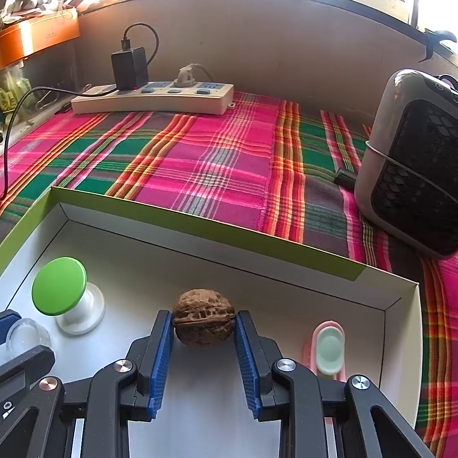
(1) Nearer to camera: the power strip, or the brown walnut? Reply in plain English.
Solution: Pretty sure it's the brown walnut.
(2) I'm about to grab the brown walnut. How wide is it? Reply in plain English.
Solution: It measures about 2.8 cm.
